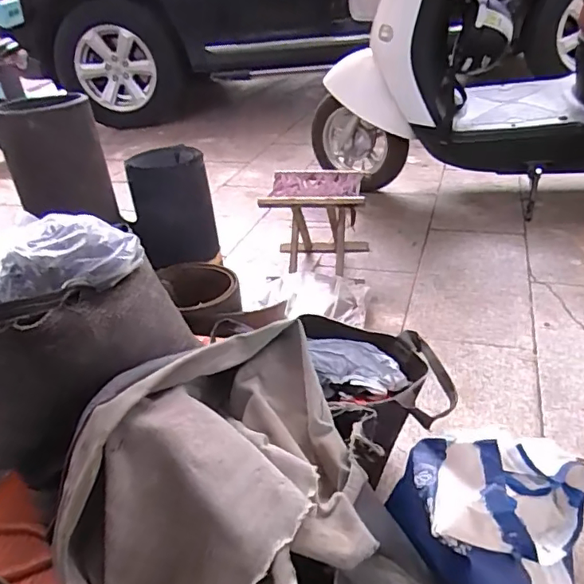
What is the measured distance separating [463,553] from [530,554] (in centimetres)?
8.9

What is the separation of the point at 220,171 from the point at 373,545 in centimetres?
198.8

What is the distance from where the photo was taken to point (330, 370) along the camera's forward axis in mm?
840

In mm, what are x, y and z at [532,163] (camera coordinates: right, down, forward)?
(733, -391, 1541)

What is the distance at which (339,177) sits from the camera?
1.405m

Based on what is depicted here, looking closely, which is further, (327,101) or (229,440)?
(327,101)

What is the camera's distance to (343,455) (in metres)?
0.583

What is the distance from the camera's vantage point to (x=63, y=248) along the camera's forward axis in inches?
22.75

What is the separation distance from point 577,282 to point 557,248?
0.163 metres

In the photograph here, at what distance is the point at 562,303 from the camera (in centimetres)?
116.1

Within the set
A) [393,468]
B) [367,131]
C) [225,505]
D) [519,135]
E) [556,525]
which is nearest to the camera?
[225,505]

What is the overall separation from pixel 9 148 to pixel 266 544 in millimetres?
778

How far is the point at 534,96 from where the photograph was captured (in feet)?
5.002

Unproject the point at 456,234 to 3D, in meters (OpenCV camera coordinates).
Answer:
(0.496, -0.173, 1.538)

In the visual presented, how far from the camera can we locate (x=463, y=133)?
1.559 metres

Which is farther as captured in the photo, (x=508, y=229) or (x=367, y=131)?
(x=367, y=131)

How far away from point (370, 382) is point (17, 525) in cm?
49.1

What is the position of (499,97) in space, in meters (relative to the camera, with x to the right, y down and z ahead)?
(0.673, -0.631, 1.645)

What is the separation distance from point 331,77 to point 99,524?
5.335ft

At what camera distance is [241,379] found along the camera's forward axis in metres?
0.654

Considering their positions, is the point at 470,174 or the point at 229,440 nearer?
the point at 229,440

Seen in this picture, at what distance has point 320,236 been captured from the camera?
1523 millimetres

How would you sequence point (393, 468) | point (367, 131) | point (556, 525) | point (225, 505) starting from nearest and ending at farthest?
point (225, 505)
point (556, 525)
point (393, 468)
point (367, 131)
